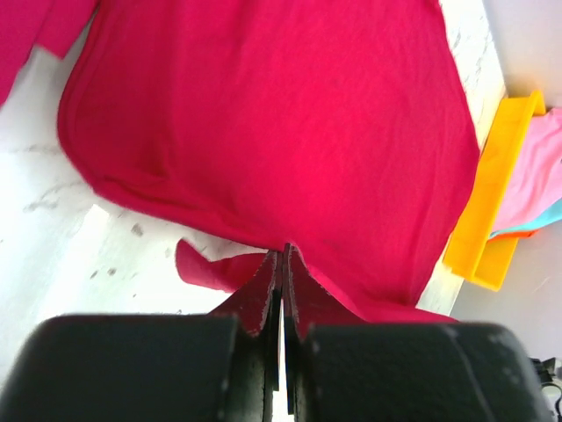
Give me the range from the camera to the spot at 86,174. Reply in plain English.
It's about 212 mm away.

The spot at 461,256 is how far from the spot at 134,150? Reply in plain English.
The distance is about 603 mm.

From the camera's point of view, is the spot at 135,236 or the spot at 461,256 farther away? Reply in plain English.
The spot at 461,256 is more distant.

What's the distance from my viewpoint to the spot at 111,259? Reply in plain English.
Approximately 238 mm.

